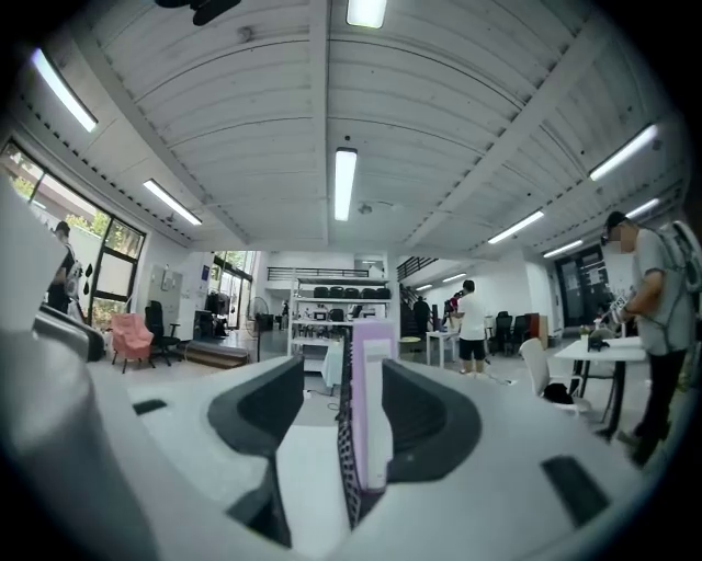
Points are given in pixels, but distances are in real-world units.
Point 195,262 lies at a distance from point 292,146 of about 4.27 m.
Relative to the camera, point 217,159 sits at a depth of 1.50 m.
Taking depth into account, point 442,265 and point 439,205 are 2.66 m apart.
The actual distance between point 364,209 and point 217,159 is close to 2.03 m.
